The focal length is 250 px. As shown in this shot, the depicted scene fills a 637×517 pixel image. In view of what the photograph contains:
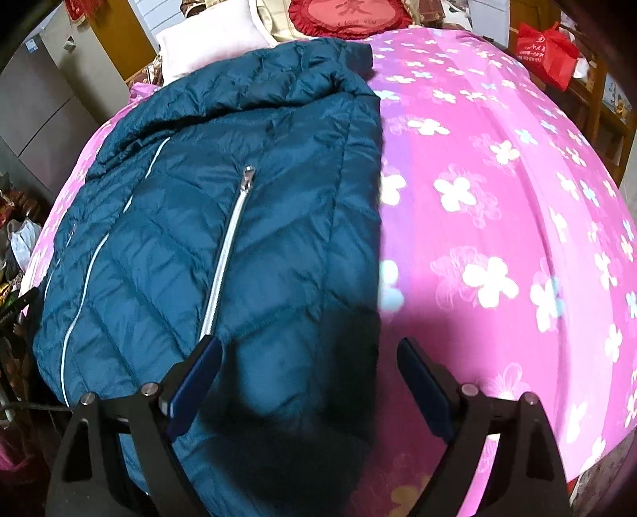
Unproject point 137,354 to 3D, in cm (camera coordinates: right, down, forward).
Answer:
(-11.8, 5.7, 13.3)

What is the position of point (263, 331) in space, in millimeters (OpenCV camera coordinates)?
(-23, 31, 121)

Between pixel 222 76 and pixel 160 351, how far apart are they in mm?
346

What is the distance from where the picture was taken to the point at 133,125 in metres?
0.257

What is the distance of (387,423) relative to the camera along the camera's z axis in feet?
0.358

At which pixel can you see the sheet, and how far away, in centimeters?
(498,207), 14.7 centimeters

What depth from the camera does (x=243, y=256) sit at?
0.147 metres

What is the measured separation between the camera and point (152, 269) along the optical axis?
0.520ft

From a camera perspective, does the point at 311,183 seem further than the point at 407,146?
No

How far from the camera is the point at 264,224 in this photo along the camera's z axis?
153mm

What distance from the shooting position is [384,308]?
138 mm

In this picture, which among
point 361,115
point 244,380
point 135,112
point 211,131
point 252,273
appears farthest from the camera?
point 135,112

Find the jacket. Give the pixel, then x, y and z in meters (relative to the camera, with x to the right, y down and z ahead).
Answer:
(223,215), at (-0.063, -0.042, 0.171)

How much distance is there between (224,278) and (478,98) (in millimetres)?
404

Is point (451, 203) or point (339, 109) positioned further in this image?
point (339, 109)

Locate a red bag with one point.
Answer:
(548, 48)

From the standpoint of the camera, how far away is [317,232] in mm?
137

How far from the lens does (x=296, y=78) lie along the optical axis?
215 millimetres

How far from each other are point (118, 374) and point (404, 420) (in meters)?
0.194

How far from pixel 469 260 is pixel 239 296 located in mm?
149
